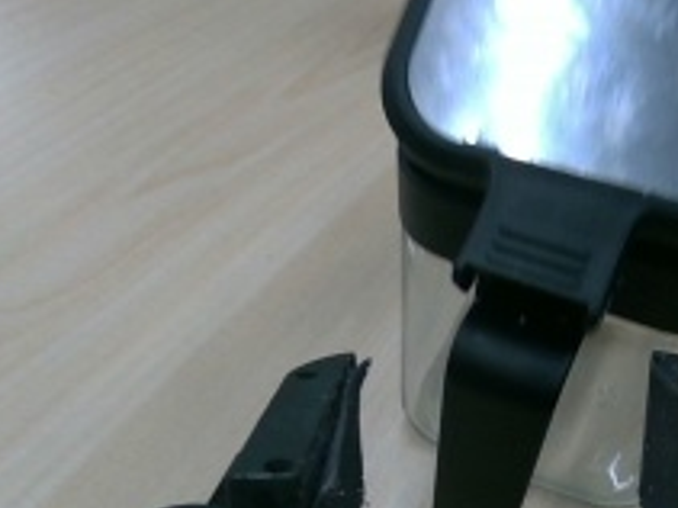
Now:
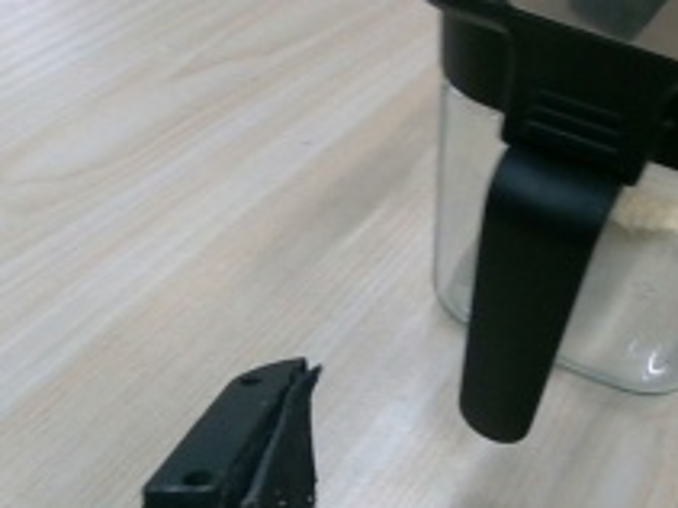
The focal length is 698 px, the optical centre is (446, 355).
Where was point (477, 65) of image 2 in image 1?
[438, 215]
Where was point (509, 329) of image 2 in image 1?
[484, 478]
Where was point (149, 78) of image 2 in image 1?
[108, 196]
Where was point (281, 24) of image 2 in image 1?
[237, 132]
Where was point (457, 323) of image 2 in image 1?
[427, 441]
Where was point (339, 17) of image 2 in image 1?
[294, 123]
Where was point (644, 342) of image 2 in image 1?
[609, 453]
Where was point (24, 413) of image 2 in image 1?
out of view
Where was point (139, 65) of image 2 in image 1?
[98, 183]
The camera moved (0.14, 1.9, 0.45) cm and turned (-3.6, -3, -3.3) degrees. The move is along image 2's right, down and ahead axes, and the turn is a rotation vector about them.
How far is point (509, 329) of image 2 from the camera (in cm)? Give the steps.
Match in image 1: (484, 478)
Lens distortion: small
With the camera's turn undone = (484, 478) rotated by (3.6, 3, 3.3) degrees = (514, 437)
Disparity in y = 437 - 329 = 108 px
Pixels from centre = 437 - 355 = 82 px
Depth = (focal length · move down - pixels from centre · move ahead) / disparity = (698 · 1.9 - 82 · 0.45) / 108 = (1326.2 - 36.9) / 108 = 1289.3 / 108 = 11.9 cm
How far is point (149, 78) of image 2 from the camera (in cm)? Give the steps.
Match in image 1: (108, 196)
Lens distortion: small
With the camera's turn undone = (108, 196) rotated by (3.6, 3, 3.3) degrees = (158, 135)
Disparity in y = 135 - 78 = 57 px
Pixels from centre = 135 - 355 = -220 px
Depth = (focal length · move down - pixels from centre · move ahead) / disparity = (698 · 1.9 - (-220) · 0.45) / 57 = (1326.2 - (-99)) / 57 = 1425.2 / 57 = 25.0 cm
